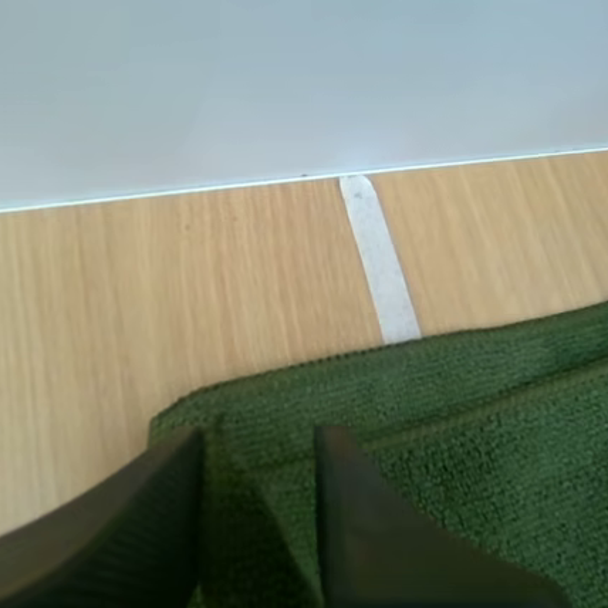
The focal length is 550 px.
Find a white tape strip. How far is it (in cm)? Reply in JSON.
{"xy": [385, 276], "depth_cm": 17.1}
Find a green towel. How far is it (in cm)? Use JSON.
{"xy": [587, 441], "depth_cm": 15.4}
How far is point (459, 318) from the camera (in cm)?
17.1
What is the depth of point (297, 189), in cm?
17.6
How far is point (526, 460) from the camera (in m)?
0.148
